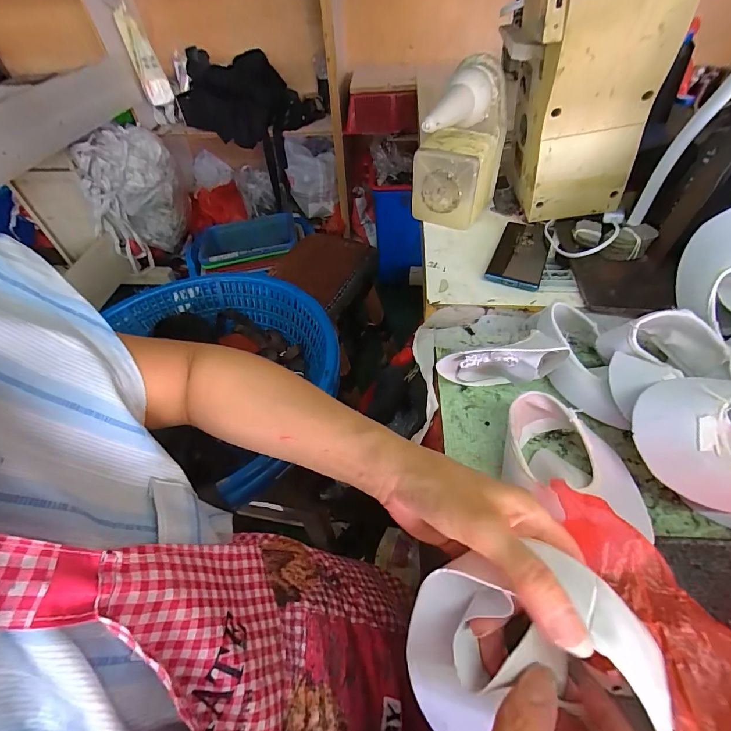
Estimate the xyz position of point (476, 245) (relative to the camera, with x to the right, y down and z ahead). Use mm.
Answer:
(174, -191, 558)

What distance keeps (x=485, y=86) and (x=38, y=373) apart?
59.1 cm

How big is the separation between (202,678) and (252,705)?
36mm

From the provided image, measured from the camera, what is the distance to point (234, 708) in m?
0.206

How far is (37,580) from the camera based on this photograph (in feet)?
0.481

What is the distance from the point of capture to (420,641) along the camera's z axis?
21.7cm

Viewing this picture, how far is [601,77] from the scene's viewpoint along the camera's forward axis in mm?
424

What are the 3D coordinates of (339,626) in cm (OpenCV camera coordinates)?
(-2.2, 22.0, 31.9)

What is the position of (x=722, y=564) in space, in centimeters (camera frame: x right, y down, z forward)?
(27.2, 15.0, 28.3)

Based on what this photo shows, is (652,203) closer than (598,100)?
No

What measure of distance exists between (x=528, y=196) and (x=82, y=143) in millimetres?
1543

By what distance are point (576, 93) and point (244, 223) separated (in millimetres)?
1506

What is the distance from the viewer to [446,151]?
0.525 metres

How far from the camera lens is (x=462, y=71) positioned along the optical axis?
502mm

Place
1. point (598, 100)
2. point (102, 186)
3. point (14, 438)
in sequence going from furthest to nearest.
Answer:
point (102, 186) → point (598, 100) → point (14, 438)

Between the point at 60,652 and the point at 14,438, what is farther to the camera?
the point at 14,438

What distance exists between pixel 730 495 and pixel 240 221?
1813 mm

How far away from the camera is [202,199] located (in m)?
1.792

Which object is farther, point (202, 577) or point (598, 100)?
point (598, 100)

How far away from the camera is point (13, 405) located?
180 millimetres

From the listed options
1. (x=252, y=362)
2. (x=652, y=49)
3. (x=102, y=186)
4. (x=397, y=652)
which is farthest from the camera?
(x=102, y=186)

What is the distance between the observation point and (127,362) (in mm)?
236

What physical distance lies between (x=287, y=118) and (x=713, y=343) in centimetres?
180.8
